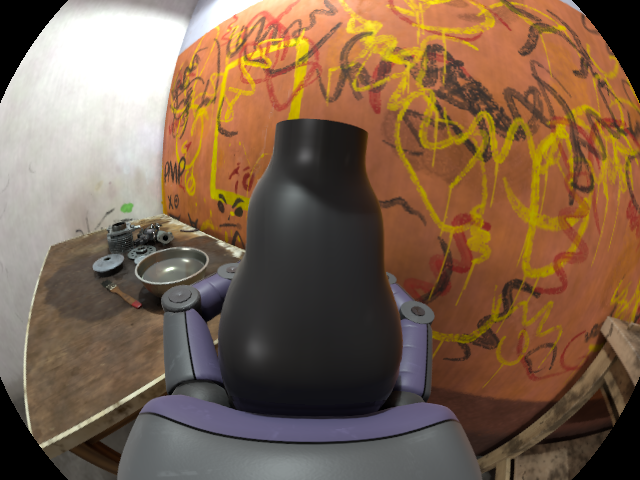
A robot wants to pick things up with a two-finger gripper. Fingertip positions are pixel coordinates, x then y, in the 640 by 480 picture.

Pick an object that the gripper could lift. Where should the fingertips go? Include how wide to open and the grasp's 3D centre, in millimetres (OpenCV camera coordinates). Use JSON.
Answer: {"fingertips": [[112, 301], [128, 288]], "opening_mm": 60, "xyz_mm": [-464, 128, 318]}

